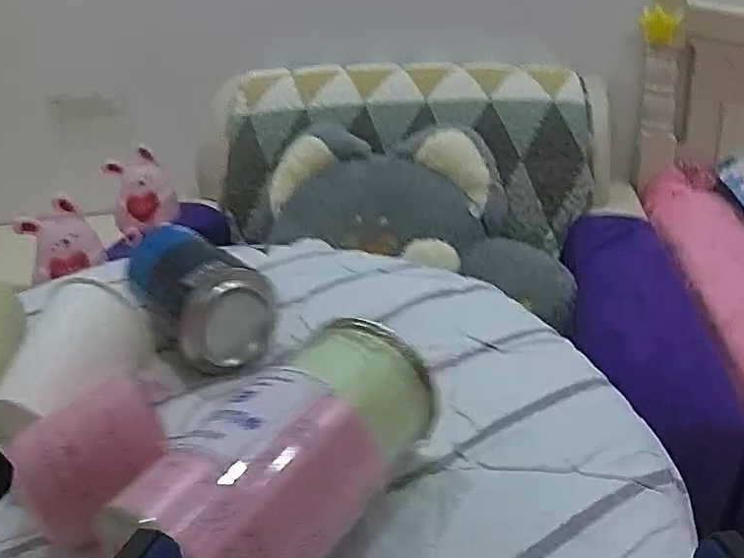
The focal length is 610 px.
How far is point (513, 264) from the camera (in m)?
0.84
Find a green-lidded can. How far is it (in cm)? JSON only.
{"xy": [371, 368], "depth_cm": 22.3}
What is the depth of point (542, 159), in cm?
96.0
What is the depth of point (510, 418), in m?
0.29
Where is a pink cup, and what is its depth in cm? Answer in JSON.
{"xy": [81, 453], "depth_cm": 20.5}
